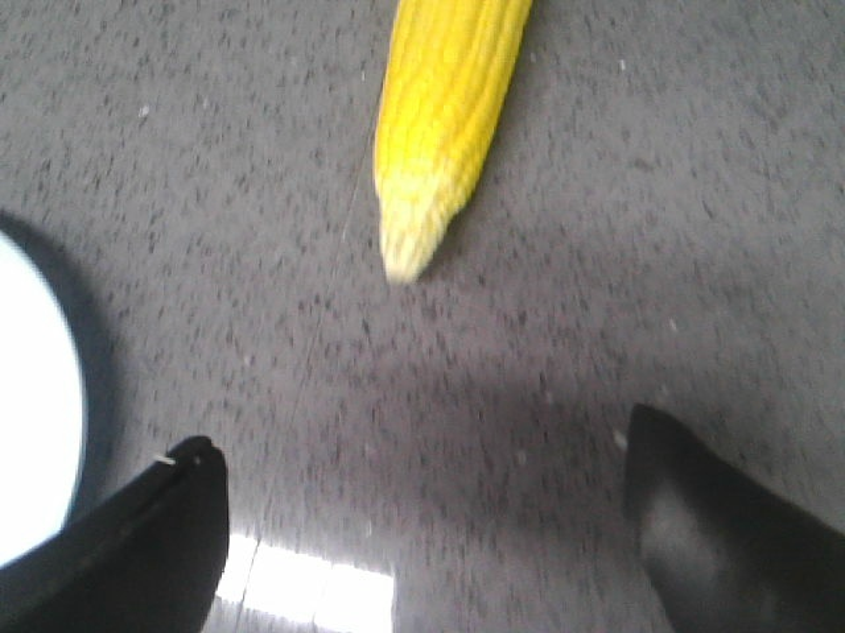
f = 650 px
The distance separating the corn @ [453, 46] from the fingertips is 173 mm.
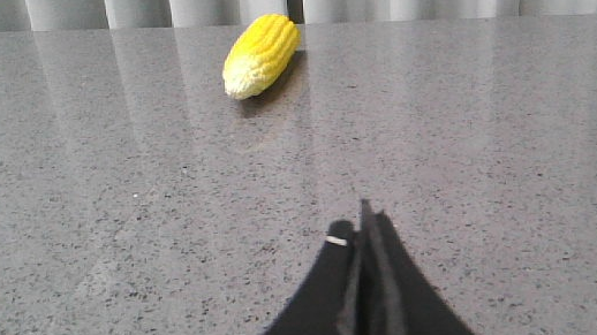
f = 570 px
The distance separating the corn from the fingertips is 374 mm.
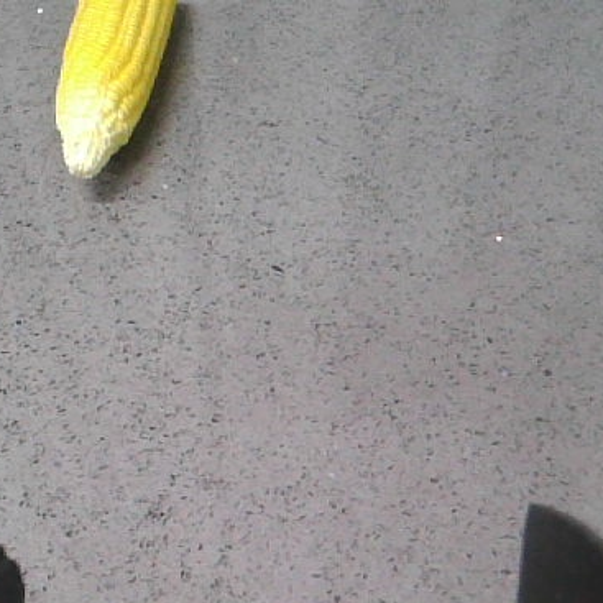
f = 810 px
The distance separating the corn from the fingertips is 370 mm.
